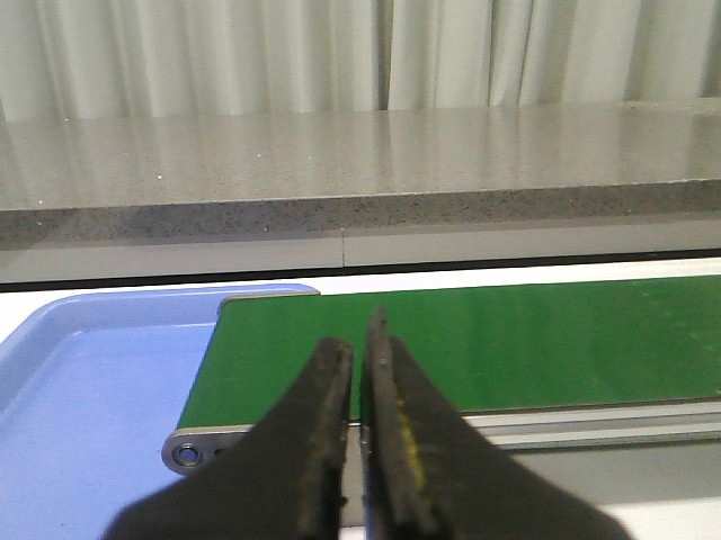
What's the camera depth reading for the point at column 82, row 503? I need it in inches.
About 13.5 in
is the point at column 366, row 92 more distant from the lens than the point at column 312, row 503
Yes
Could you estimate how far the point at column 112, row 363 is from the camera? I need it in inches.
About 19.0 in
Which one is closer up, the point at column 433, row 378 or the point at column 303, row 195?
The point at column 433, row 378
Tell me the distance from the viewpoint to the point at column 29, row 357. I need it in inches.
About 18.5 in
